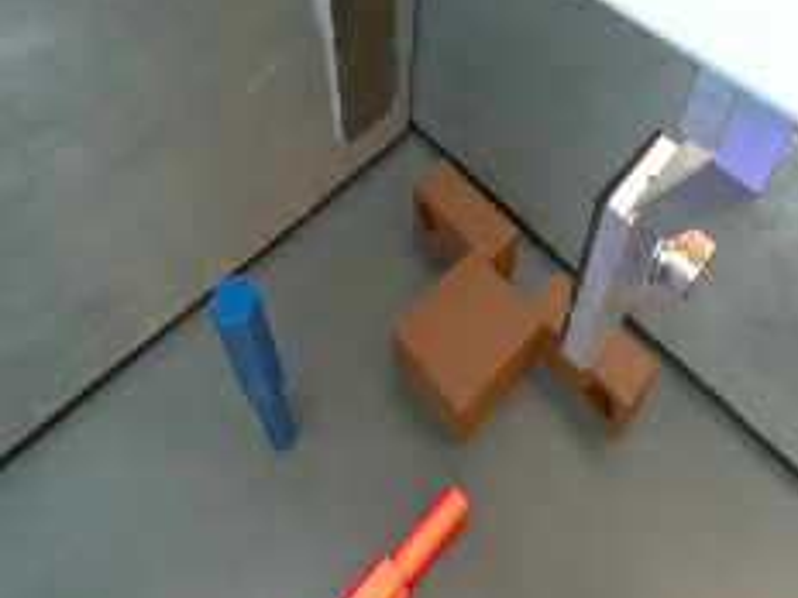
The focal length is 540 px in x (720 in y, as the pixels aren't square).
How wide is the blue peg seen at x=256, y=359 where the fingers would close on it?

2.0 centimeters.

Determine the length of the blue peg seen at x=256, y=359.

9.6 centimeters.

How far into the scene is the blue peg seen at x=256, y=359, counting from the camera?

25.0 centimeters.

